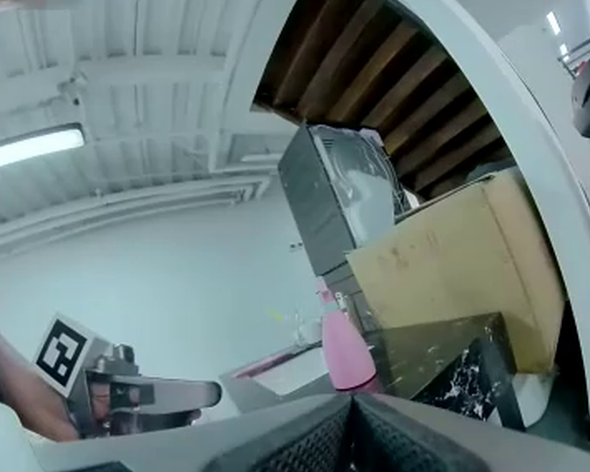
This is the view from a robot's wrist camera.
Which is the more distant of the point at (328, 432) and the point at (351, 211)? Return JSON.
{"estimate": "point at (351, 211)"}
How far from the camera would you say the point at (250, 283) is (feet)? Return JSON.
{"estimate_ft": 9.6}
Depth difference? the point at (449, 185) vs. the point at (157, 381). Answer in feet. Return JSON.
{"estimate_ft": 7.1}
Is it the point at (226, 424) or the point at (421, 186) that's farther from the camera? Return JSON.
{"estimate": "point at (421, 186)"}
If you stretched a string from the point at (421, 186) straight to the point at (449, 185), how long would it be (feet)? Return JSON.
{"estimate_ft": 1.0}
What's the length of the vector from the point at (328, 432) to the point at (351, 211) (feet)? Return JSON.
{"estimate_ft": 4.1}
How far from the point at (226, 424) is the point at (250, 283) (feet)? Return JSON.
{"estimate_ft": 9.6}
